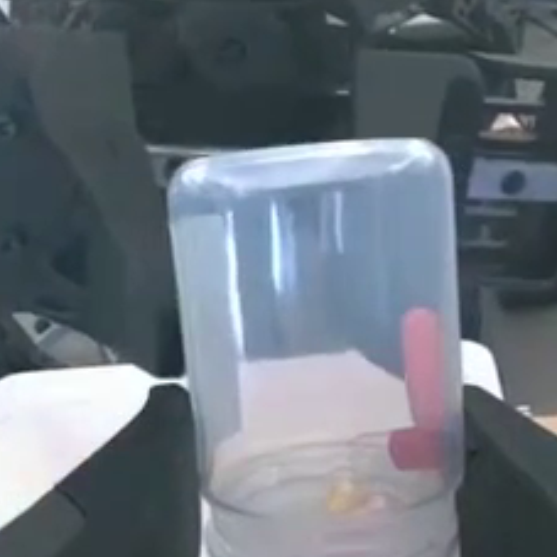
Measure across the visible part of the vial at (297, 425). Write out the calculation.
True size ≈ 3.1 cm
Endpoints: (198, 433), (462, 413)
Size in pixels = √((462 − 198)² + (433 − 413)²) = 265 px
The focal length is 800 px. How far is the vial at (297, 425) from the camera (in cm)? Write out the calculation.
Distance = focal length × true size ÷ size in pixels = 800 × 3.1 ÷ 265 = 9.4 cm
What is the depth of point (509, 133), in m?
0.195
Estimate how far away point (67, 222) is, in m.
0.155
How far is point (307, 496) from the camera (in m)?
0.093
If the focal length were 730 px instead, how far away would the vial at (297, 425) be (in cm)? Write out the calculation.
Distance = focal length × true size ÷ size in pixels = 730 × 3.1 ÷ 265 = 8.5 cm
